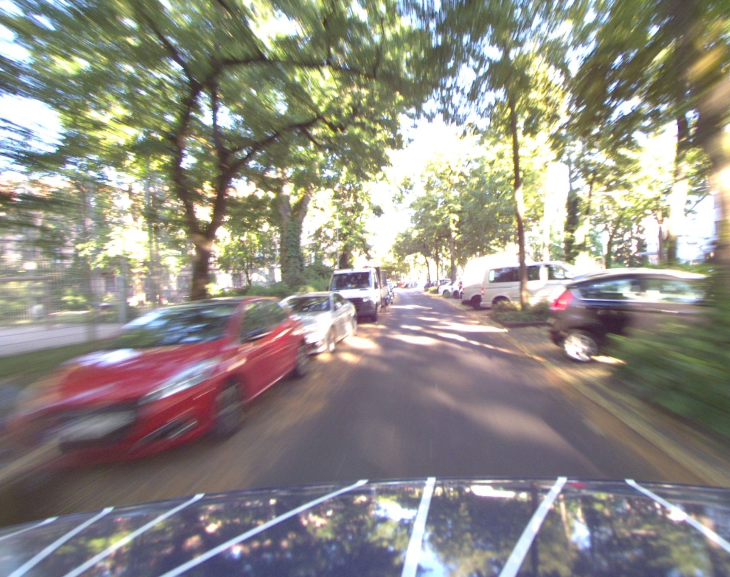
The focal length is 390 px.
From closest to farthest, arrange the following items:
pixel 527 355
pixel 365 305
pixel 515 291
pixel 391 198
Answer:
pixel 527 355 → pixel 515 291 → pixel 365 305 → pixel 391 198

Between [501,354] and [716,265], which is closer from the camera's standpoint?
[716,265]

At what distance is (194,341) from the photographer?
5.96 meters

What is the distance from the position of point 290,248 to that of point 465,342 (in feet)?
55.0

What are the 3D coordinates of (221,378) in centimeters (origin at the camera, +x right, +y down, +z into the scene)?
(-146, 95, 441)

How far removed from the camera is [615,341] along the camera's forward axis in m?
5.53

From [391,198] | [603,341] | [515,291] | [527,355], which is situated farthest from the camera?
[391,198]

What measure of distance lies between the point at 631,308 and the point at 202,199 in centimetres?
1177

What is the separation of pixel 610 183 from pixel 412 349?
1473 centimetres

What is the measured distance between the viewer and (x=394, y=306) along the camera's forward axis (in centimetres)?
2568

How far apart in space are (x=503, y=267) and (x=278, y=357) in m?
11.2

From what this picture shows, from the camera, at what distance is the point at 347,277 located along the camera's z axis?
655 inches

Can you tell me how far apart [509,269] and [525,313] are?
2876mm

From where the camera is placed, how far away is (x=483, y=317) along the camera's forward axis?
50.1 ft

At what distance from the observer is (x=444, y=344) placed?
9808mm

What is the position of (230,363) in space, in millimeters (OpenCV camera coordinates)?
(-1443, 836, 4664)

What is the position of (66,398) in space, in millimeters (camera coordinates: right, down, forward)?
(-2608, 984, 4005)

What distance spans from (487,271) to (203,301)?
983 centimetres

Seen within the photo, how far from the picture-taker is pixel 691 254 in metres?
3.68

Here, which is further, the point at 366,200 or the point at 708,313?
the point at 366,200

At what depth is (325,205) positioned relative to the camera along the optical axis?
115 ft

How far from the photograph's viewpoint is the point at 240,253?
45.3 meters

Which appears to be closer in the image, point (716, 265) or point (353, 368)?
point (716, 265)
